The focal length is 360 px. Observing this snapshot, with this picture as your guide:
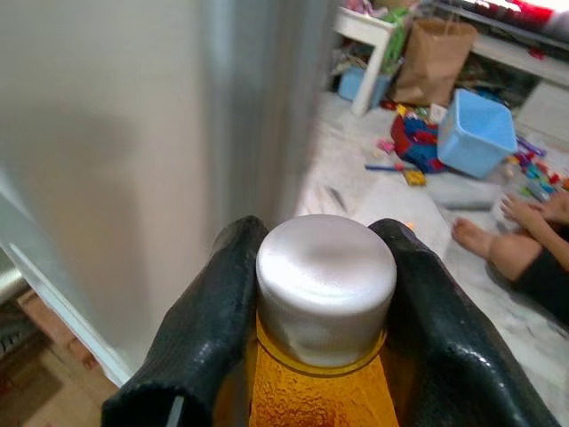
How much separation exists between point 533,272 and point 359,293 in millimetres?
1140

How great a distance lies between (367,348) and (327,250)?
0.068 ft

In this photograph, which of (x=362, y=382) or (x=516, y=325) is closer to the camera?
(x=362, y=382)

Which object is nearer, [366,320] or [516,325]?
[366,320]

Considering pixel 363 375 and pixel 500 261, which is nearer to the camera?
pixel 363 375

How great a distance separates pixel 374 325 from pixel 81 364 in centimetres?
98.5

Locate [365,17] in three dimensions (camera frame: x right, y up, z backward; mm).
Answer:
(309, 728, -1357)

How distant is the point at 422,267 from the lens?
6.8 cm

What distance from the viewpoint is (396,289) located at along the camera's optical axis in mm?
69

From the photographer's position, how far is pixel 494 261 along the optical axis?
3.459 feet

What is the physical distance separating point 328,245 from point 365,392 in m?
0.03

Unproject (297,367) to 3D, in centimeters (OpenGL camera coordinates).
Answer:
(0.3, -3.2, -7.2)

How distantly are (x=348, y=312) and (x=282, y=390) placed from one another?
0.082 feet

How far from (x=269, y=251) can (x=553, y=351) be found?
119.7cm

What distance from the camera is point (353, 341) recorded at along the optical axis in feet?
0.22

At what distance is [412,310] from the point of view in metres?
0.06

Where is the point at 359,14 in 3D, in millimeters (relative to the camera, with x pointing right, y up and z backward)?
(287, 742, -1364)

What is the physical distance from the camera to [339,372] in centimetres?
7.1

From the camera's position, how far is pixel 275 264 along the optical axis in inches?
2.69

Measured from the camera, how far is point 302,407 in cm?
7.4

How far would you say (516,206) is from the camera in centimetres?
112.3
